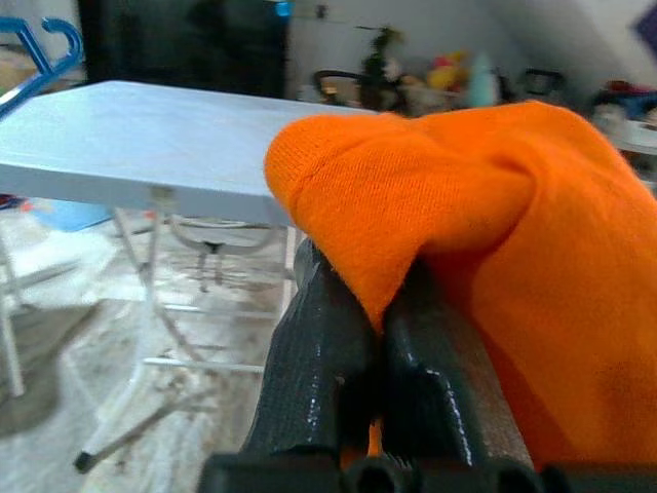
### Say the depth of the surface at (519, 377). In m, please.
About 0.081m

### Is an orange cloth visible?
Yes

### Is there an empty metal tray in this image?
No

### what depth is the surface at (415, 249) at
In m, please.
About 0.065m

